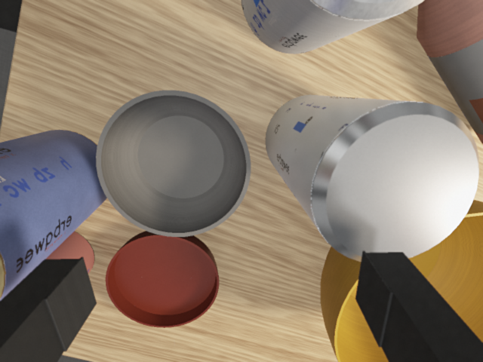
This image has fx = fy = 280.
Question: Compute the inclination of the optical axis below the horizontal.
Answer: About 71 deg

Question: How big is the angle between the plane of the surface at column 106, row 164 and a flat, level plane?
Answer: About 81 deg

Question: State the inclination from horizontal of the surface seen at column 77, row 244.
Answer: About 90 deg

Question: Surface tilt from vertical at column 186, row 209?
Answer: About 38 deg

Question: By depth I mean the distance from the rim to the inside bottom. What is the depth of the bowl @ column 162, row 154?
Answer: About 2.9 centimeters

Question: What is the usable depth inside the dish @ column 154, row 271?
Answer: About 1.2 centimeters

